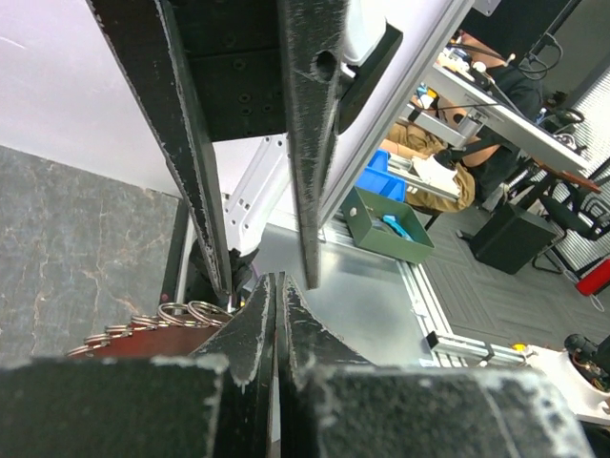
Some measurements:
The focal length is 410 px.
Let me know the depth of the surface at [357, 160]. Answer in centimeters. 86.0cm
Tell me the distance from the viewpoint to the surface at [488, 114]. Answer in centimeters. 89.9cm
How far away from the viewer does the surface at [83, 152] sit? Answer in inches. 30.5in
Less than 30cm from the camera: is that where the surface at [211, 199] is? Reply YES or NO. YES
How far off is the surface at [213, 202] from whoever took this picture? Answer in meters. 0.153m
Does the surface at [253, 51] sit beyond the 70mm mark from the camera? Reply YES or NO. YES
